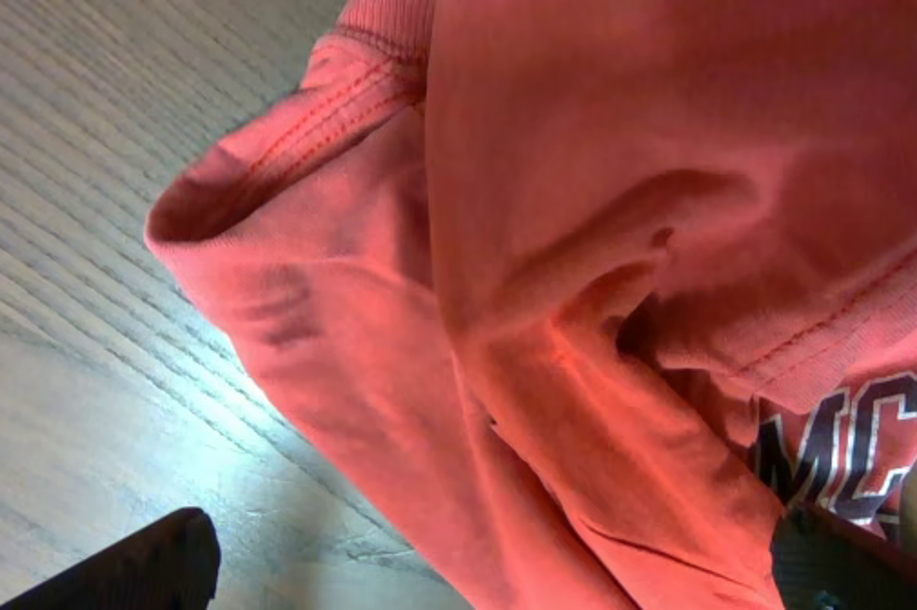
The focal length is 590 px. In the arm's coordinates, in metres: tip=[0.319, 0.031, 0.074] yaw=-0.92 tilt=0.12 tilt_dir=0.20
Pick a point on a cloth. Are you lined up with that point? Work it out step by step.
Cloth: at (583, 255)
Going straight down, the gripper lands at: (481, 380)
Gap right in the image ≈ 0.024 m
Gap up in the image ≈ 0.033 m
Image right, in the arm's axes = (cos(yaw), sin(yaw)) = (cos(-0.92), sin(-0.92)) = (0.606, -0.796)
Image up, in the arm's axes = (-sin(yaw), cos(yaw)) = (0.796, 0.606)
Move = gap right × image right + gap up × image up = 0.024 × (0.606, -0.796) + 0.033 × (0.796, 0.606) = (0.041, 0.001) m
Target = tip + move = (0.319, 0.031) + (0.041, 0.001) = (0.360, 0.032) m
Distance to move = √(0.041² + 0.001²) = 0.041 m
Lined up (within 0.02 m)? 0.041 ≥ 0.02, so no
